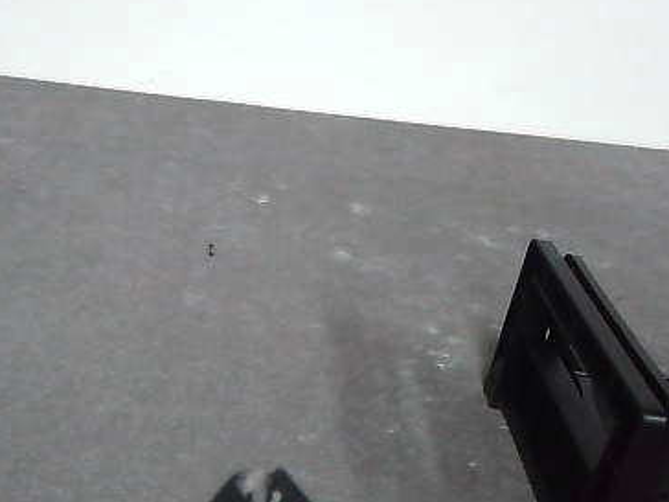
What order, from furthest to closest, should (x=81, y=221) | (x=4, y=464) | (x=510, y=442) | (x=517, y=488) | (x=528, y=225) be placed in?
(x=528, y=225) > (x=81, y=221) > (x=510, y=442) > (x=517, y=488) > (x=4, y=464)

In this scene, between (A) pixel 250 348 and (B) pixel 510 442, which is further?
(A) pixel 250 348

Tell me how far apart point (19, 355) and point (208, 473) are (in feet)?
0.357

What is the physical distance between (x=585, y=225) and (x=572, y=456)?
1.000ft

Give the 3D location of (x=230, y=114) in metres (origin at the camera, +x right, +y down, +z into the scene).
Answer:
(-0.086, -0.113, 0.692)

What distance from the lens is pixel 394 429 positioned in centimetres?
34.9

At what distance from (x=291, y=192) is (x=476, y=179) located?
0.150m

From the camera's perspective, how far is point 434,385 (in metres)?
0.383

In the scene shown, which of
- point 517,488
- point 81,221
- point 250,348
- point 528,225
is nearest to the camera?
point 517,488

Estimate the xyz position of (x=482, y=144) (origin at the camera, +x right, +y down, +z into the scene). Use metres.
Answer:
(0.121, -0.087, 0.709)

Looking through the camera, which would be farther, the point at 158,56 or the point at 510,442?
the point at 158,56

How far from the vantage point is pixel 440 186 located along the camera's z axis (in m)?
0.610

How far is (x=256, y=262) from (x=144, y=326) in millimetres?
94

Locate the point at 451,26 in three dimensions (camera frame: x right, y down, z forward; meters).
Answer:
(0.093, -0.180, 0.696)

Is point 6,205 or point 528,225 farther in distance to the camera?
point 528,225

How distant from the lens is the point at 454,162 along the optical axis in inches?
25.93

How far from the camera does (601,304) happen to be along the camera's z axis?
0.306 m

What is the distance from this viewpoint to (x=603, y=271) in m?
0.520

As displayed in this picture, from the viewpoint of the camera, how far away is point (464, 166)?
657 millimetres

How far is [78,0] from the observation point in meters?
0.674

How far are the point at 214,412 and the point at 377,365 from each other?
0.290 feet

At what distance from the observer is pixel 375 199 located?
0.572 meters

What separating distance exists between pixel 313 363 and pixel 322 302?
0.059 metres
